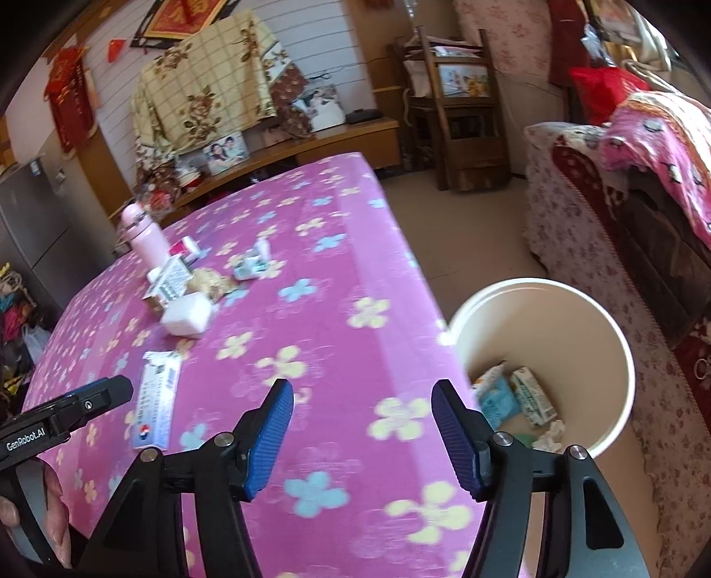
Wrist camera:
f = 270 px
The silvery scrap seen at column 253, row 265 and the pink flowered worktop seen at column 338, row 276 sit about 115 millimetres from each other.
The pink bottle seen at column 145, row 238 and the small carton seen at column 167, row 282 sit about 146 millimetres from each other.
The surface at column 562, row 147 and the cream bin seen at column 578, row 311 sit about 431 millimetres from each other.
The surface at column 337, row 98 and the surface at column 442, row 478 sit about 1765 millimetres from each other.
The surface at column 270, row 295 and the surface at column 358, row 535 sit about 262 millimetres from each other.
